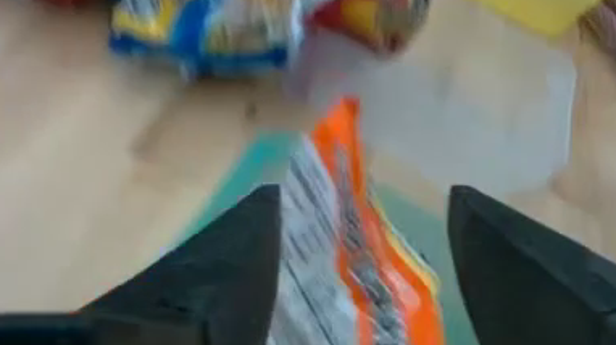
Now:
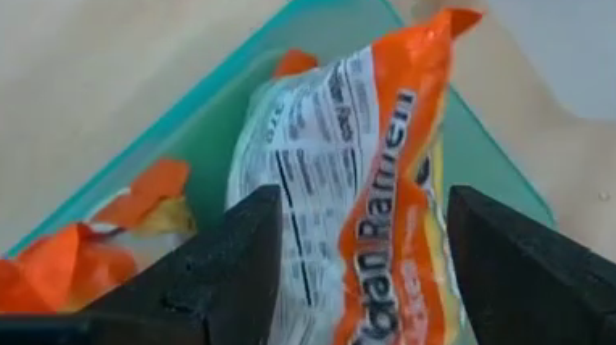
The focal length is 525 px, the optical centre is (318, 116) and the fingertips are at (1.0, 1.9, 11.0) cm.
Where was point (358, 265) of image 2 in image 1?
[357, 278]
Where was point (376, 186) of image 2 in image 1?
[346, 221]
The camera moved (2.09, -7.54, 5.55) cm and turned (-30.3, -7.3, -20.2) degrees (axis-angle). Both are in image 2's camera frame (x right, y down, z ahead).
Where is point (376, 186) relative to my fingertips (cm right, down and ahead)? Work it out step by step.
Match in image 1: (346, 221)
Lens distortion: small
Without the rotation = (346, 221) rotated by (30.3, 7.3, 20.2) degrees = (427, -43)
Shift in y = -43 - 186 = -229 px
Pixels from centre = -43 - 116 = -159 px
Depth = (focal length * move down - pixels from centre * move ahead) / shift = (525 * (-7.54) - (-159) * 5.55) / (-229) = (-3958.5 - (-882.45)) / (-229) = -3076.05 / (-229) = 13.4 cm
Right of the camera = (x - centre x) * depth / focal length = (376 - 318) * 13.4 / 525 = 1.5 cm
Down from the camera = (y - centre y) * depth / focal length = (186 - 116) * 13.4 / 525 = 1.8 cm
Offset = (right, down, depth) - fingertips = (1.5, 1.8, 13.4) - (1.0, 1.9, 11.0) = (0.5, -0.1, 2.4) cm
Would closing now pinch that exact spot? no
